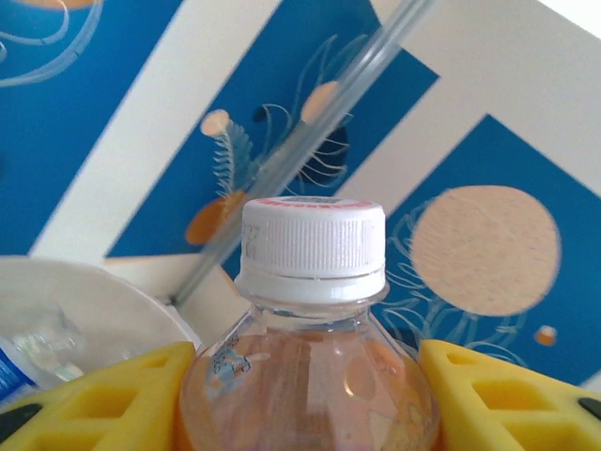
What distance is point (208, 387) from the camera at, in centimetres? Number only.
7.2
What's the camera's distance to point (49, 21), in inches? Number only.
13.4
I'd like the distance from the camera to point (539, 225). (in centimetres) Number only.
62.0
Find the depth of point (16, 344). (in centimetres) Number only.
34.1
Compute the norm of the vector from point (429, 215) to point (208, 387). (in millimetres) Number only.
676
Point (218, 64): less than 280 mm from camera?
No.
